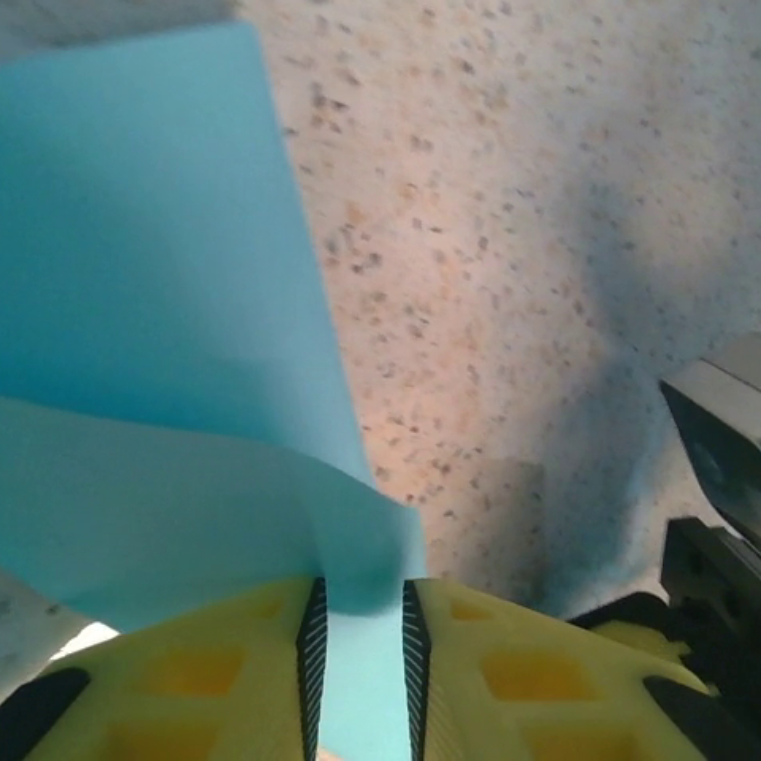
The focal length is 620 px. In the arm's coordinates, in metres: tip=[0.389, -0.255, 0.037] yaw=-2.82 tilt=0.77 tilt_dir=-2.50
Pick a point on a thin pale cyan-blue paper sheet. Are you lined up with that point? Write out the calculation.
Thin pale cyan-blue paper sheet: pixel (97, 384)
Going straight down, the gripper lands at: (292, 557)
Gap right in the image ~ -0.028 m
Gap up in the image ~ 0.035 m
Image right, in the arm's axes = (cos(yaw), sin(yaw)) = (cos(-2.82), sin(-2.82)) = (-0.949, -0.316)
Image up, in the arm's axes = (-sin(yaw), cos(yaw)) = (0.316, -0.949)
Move = gap right * image right + gap up * image up = -0.028 * (-0.949, -0.316) + 0.035 * (0.316, -0.949) = (0.038, -0.024) m
New position = tip + move = (0.389, -0.255) + (0.038, -0.024) = (0.427, -0.279) m
Length of the move = sqrt(0.038**2 + (-0.024)**2) = 0.045 m
Lined up (within 0.02 m)? 0.045 >= 0.02, so no
